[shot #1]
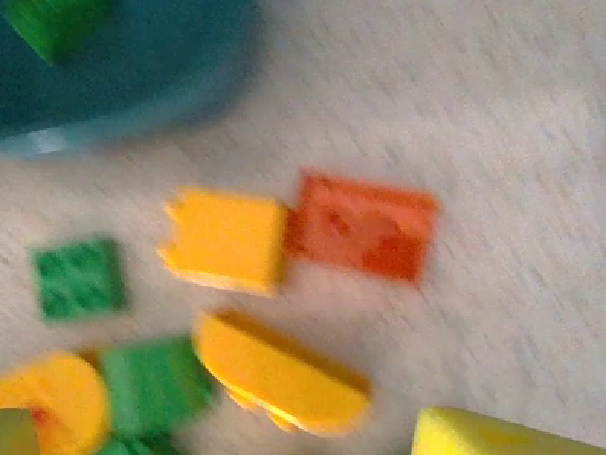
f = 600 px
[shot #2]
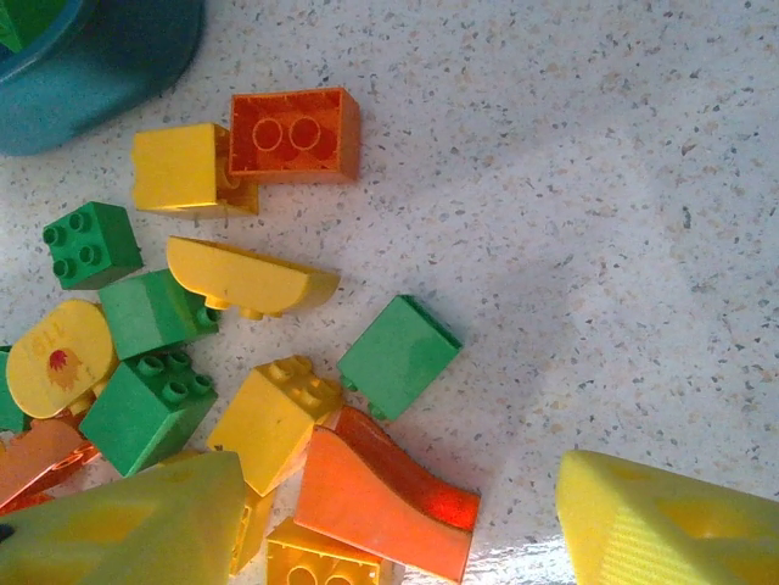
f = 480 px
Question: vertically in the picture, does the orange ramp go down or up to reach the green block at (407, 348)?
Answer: Up.

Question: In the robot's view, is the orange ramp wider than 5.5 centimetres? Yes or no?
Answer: No.

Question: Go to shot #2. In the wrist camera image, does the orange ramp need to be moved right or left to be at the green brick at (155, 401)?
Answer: Left.

